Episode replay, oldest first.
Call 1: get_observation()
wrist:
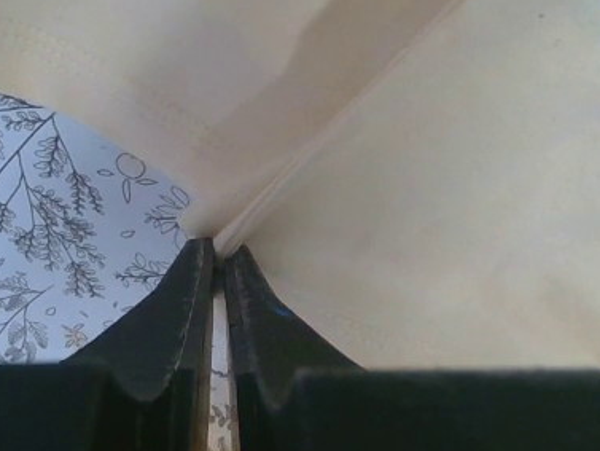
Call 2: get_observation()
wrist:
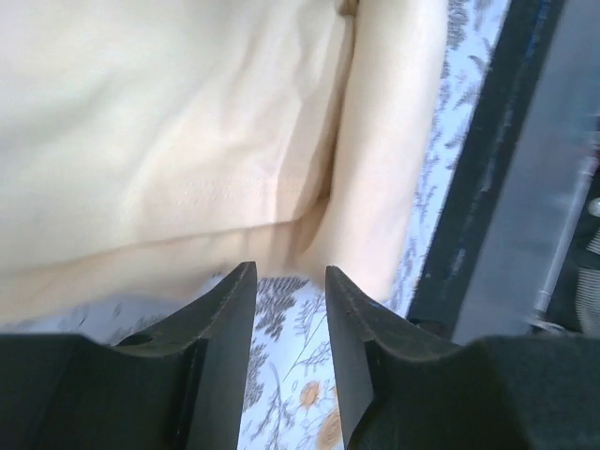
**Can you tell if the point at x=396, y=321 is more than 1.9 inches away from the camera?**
yes

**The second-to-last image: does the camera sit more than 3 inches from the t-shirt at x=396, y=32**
yes

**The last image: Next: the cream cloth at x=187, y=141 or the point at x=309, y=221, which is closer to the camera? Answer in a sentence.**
Measured from the camera, the closer of the cream cloth at x=187, y=141 and the point at x=309, y=221 is the cream cloth at x=187, y=141.

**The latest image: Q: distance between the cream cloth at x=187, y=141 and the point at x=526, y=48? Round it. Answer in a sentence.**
The distance of the cream cloth at x=187, y=141 from the point at x=526, y=48 is about 15 inches.

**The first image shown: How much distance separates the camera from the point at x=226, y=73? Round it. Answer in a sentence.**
The distance from the camera to the point at x=226, y=73 comes out to 6 inches.

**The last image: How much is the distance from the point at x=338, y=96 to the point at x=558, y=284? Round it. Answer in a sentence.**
The direct distance between the point at x=338, y=96 and the point at x=558, y=284 works out to 33 inches.

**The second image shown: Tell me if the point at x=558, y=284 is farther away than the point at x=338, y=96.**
yes

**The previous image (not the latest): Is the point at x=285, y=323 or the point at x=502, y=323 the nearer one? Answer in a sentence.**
From the camera's viewpoint, the closer of the point at x=285, y=323 and the point at x=502, y=323 is the point at x=285, y=323.

